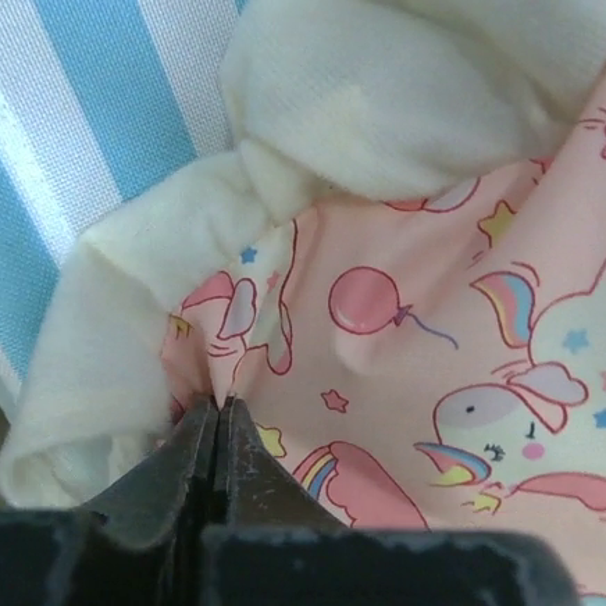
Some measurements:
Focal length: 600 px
By how much, and which way, is the ruffle seen at (106, 334) off to the side of the gripper? Roughly is fine.
=> left: 24 mm
From this vantage point, how far off is the ruffle seen at (106, 334)? Roughly is fine.
=> approx. 127 mm
